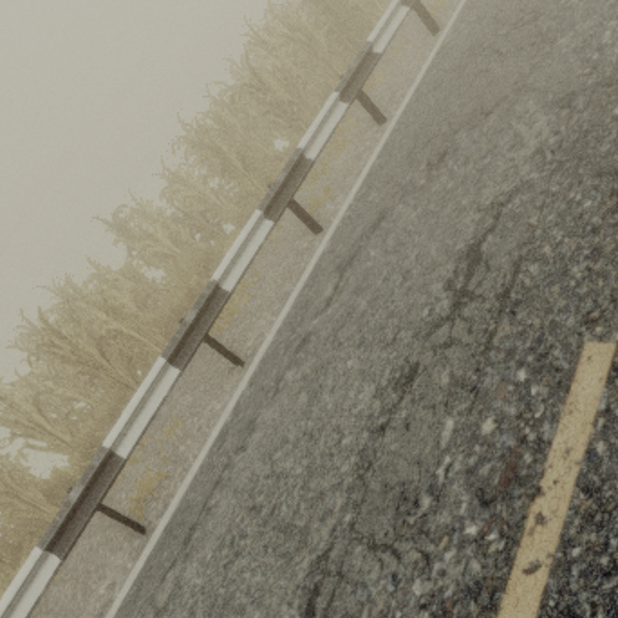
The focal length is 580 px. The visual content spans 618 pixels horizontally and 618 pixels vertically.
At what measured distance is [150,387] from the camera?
572 cm

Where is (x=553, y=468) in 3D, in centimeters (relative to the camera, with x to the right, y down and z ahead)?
(125, 81, 309)

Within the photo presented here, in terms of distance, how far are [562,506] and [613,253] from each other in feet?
5.31

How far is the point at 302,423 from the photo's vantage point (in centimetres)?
486

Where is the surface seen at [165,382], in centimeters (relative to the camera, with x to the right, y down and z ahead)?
(-147, 73, 587)

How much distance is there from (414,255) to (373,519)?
2.38m

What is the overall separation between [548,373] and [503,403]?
316mm

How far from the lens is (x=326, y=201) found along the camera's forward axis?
25.8 feet

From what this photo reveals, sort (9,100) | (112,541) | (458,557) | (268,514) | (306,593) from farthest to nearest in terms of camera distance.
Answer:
1. (9,100)
2. (112,541)
3. (268,514)
4. (306,593)
5. (458,557)

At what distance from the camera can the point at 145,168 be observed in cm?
2598

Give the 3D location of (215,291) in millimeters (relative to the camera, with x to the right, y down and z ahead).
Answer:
(-1026, -203, 6251)

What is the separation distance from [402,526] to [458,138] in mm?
4009

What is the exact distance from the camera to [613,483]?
2.85 m

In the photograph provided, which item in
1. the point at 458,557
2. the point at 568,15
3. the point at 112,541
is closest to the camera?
the point at 458,557

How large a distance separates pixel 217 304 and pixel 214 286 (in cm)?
20

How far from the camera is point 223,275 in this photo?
6214mm

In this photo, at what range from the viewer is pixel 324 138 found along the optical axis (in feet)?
23.3

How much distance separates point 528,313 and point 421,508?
142 centimetres

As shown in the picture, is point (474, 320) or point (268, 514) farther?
point (268, 514)

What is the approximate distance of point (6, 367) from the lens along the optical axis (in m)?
20.2

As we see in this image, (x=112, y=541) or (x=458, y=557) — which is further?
(x=112, y=541)

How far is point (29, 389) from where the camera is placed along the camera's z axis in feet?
34.0
